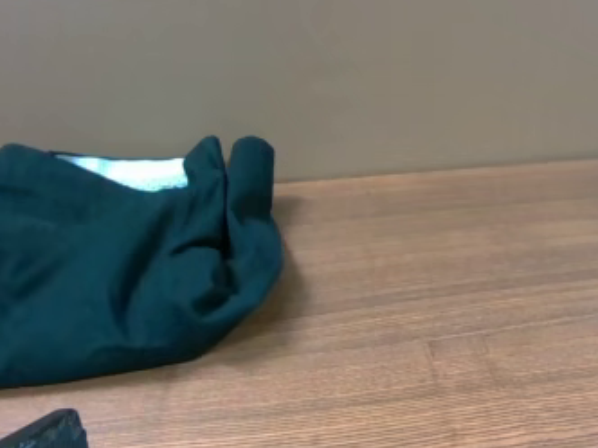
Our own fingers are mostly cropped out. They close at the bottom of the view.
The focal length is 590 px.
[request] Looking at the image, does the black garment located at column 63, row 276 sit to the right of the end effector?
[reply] no
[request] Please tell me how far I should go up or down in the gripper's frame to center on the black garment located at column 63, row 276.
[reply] down 0.122 m
